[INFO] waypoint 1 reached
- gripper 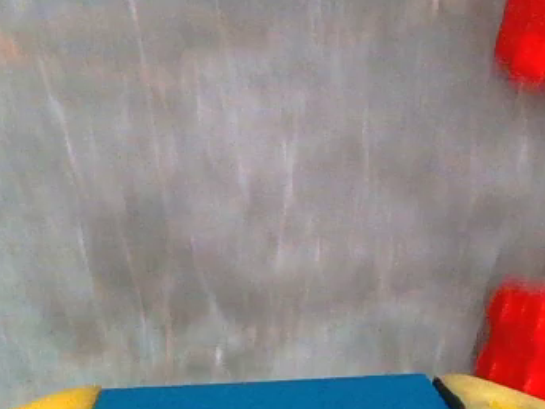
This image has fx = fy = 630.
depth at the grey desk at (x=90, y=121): 16.1 centimetres.
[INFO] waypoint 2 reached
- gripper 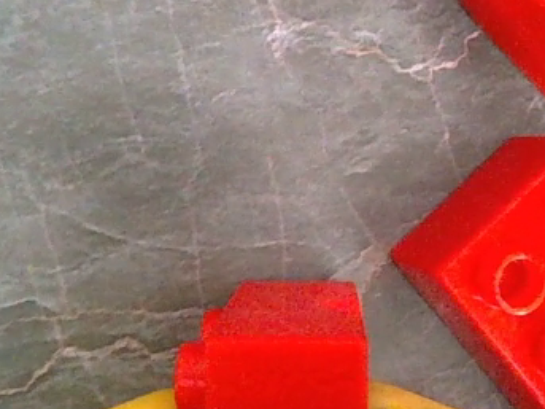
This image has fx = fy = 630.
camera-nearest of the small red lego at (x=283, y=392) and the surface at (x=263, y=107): The small red lego at (x=283, y=392).
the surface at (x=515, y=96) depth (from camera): 11.2 centimetres.
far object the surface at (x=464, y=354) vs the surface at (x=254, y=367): The surface at (x=464, y=354).
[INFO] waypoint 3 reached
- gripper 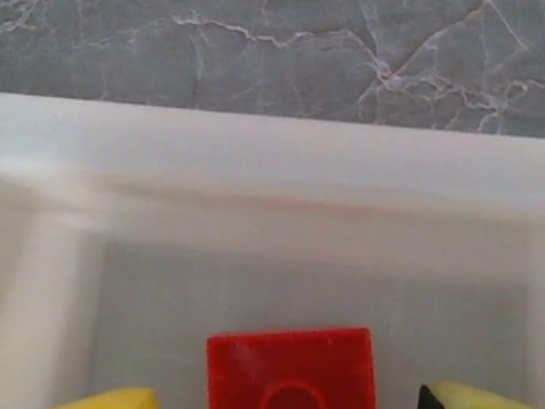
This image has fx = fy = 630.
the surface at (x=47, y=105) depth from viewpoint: 7.8 centimetres.
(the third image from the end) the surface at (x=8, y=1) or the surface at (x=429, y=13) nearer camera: The surface at (x=8, y=1).
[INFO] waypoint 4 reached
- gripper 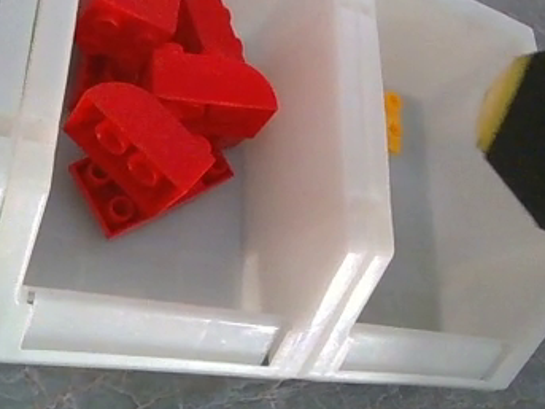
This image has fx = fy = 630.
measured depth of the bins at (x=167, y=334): 21.5 centimetres.
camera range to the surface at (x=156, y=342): 21.5 centimetres.
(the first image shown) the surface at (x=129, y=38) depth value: 16.4 centimetres.
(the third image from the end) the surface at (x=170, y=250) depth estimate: 10.2 centimetres.
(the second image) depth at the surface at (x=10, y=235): 9.7 centimetres.
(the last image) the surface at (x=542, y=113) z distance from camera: 18.7 centimetres.
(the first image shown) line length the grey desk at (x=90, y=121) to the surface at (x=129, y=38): 2.4 centimetres.
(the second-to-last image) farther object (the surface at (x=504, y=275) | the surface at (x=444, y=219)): The surface at (x=504, y=275).
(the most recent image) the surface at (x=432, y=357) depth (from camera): 27.4 centimetres.
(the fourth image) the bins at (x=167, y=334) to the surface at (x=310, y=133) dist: 9.7 centimetres.
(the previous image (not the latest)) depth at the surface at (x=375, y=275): 14.6 centimetres.
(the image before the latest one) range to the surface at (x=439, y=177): 7.3 centimetres.
